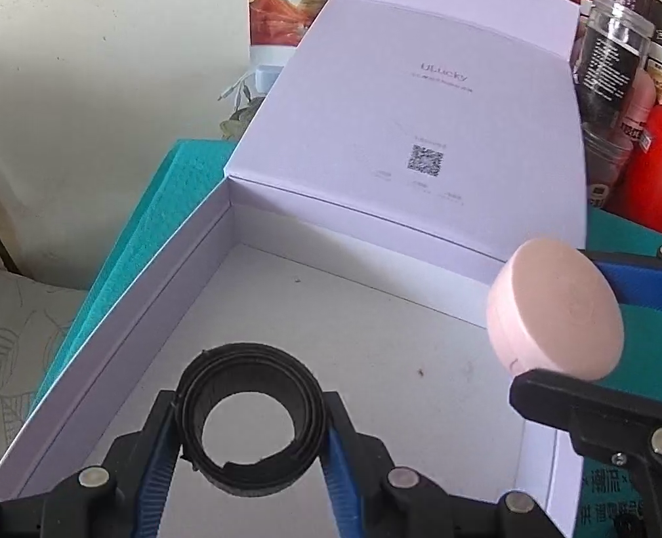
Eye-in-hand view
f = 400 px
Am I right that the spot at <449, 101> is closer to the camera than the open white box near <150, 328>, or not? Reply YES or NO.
NO
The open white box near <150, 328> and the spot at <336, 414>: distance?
around 12 cm
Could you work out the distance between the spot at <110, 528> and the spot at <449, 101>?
around 29 cm
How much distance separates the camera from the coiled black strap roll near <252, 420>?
around 20 cm
